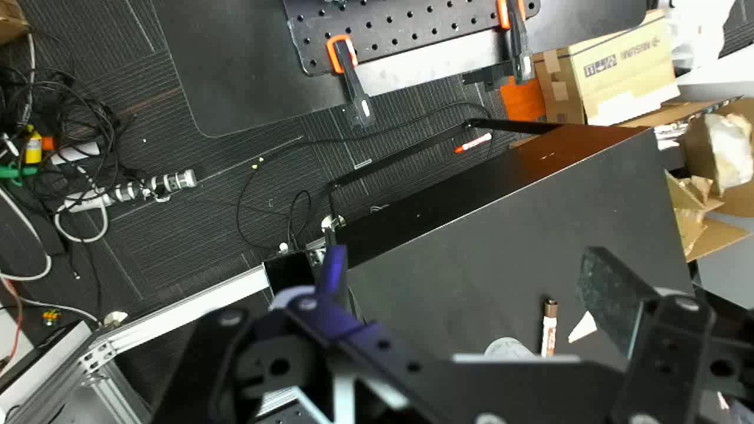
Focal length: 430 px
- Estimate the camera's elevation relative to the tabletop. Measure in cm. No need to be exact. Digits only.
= 54
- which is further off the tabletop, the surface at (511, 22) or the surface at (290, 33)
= surface at (511, 22)
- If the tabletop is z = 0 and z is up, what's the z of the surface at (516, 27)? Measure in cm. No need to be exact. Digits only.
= 3
